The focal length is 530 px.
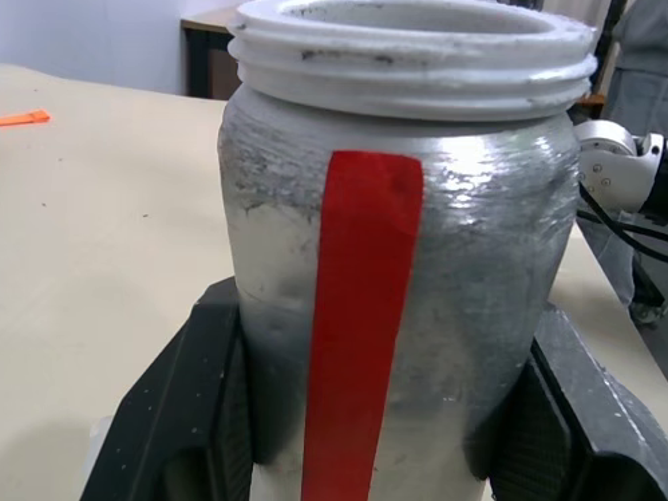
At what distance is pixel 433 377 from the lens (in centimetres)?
6.1

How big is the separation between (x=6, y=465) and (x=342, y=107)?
0.252 m

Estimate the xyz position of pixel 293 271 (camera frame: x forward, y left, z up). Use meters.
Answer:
(0.060, 0.005, -0.002)

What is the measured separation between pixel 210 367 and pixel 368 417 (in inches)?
0.80

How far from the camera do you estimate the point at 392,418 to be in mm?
64

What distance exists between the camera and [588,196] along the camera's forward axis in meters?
0.378

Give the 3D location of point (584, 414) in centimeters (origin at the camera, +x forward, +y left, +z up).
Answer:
(6.0, -2.9, -1.9)

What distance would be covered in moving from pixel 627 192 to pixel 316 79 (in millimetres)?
374

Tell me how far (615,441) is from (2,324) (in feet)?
1.102

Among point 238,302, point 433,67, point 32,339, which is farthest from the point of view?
point 32,339

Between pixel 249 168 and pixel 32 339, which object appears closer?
pixel 249 168

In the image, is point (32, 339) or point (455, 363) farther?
point (32, 339)

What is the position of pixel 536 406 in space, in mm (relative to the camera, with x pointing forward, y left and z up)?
(66, -25, -20)

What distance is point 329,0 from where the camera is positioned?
0.080 m

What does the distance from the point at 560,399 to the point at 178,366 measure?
0.047 meters

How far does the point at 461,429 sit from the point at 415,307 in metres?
0.021

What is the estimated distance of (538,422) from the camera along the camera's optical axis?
0.215 feet

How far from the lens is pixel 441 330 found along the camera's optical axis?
0.059 metres

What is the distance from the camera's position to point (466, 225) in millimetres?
56

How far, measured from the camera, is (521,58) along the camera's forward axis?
55mm

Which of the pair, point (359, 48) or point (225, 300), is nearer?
point (359, 48)

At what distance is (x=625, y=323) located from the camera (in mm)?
371

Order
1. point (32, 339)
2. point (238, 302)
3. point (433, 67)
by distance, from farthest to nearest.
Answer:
point (32, 339) > point (238, 302) > point (433, 67)
